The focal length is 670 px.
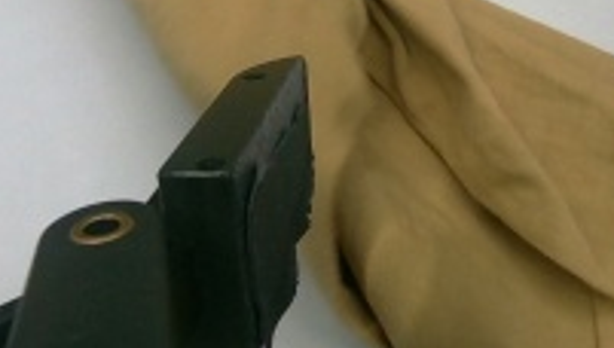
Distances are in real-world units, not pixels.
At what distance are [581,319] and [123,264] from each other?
0.121m

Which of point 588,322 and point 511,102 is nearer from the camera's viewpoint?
point 588,322

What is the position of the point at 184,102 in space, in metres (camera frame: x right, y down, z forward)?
(-0.033, -0.020, 0.193)

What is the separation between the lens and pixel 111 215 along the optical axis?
0.080m

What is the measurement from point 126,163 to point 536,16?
0.434 ft

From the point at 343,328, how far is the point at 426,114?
6.3 cm

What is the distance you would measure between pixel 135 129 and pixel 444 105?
0.275 ft

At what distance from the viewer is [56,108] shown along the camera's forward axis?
194 mm

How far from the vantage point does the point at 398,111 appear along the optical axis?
0.188 m

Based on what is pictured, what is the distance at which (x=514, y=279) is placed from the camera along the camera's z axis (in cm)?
16.1

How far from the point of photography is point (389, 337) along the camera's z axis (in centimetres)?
15.5

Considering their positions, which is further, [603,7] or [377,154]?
[603,7]

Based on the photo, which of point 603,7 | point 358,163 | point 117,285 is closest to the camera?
point 117,285

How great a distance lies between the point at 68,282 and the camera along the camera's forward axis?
70 mm

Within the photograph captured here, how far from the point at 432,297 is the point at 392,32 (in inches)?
3.09

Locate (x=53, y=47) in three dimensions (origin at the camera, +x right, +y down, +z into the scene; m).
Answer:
(-0.072, -0.037, 0.205)

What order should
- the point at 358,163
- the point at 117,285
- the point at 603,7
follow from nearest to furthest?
the point at 117,285, the point at 358,163, the point at 603,7

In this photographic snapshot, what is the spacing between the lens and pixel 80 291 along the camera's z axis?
0.068 m

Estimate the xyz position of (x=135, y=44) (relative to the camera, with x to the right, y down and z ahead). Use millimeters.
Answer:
(-49, -38, 204)

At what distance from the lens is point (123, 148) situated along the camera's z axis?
186 millimetres

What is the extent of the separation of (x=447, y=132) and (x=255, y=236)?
109mm

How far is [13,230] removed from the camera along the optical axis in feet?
0.575

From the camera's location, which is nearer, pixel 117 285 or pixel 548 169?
pixel 117 285
